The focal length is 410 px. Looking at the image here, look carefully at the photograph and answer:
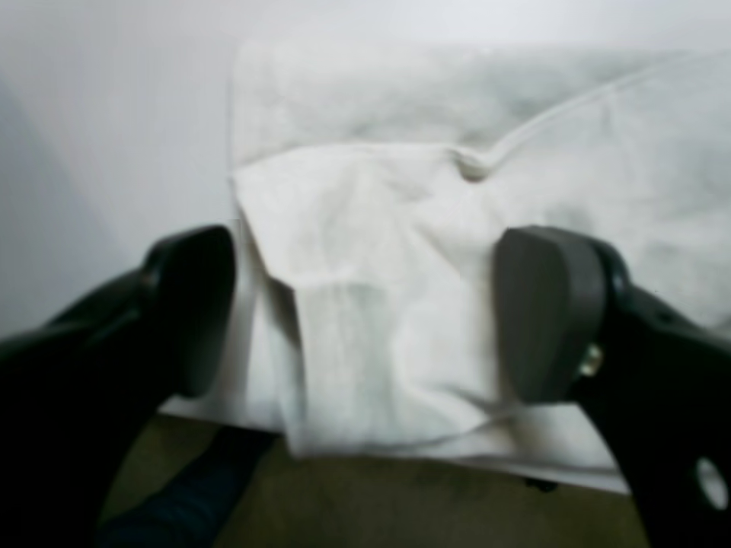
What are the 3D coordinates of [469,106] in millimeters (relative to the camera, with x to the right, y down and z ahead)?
(28, -44, 110)

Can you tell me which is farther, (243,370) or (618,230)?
(243,370)

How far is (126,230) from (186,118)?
0.049 metres

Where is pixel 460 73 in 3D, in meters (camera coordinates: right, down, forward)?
(0.025, -0.052, 0.108)

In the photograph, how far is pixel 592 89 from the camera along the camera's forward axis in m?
0.106

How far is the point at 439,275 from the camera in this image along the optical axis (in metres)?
0.116

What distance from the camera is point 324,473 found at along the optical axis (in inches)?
38.10

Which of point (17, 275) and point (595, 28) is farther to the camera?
point (17, 275)

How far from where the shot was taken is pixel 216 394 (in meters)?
0.169

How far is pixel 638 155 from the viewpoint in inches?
4.18

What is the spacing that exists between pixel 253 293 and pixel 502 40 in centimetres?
11.6

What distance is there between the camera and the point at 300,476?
3.211 feet

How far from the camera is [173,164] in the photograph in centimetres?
15.3

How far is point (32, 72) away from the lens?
6.08 inches

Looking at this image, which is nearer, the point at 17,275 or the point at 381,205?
the point at 381,205

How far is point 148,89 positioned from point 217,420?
0.426ft

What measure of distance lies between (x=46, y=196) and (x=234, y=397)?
0.108m

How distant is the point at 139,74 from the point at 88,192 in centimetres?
4.9

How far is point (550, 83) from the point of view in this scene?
0.350ft

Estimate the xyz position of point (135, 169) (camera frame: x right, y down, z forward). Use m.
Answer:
(-0.086, -0.039, 0.156)

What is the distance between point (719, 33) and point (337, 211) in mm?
126
